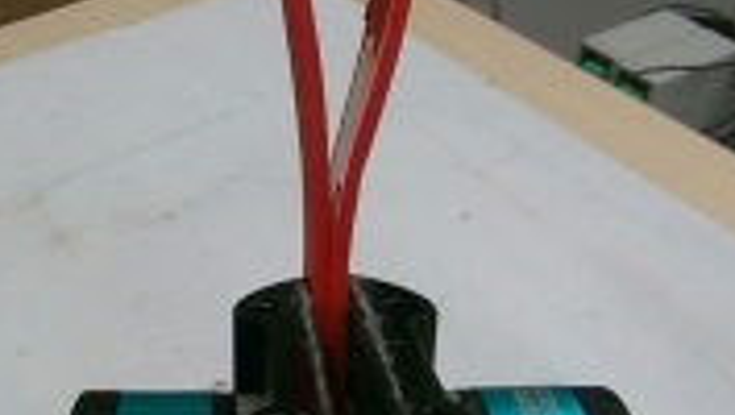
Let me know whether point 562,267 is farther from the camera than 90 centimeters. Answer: no
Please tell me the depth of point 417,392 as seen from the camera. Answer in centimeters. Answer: 8.3 centimeters
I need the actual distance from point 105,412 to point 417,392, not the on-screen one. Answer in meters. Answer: 0.031 meters
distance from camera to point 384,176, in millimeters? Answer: 475 millimeters
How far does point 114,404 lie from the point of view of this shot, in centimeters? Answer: 8.8 centimeters
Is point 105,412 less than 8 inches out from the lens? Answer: yes
